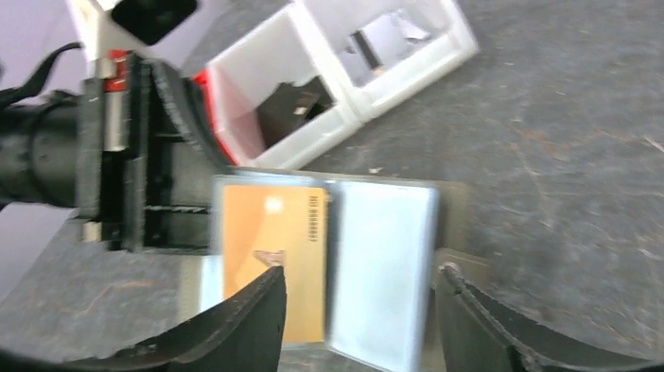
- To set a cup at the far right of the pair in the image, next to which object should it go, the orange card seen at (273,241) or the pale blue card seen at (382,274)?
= the pale blue card
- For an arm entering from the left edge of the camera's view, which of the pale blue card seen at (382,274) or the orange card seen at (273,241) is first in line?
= the orange card
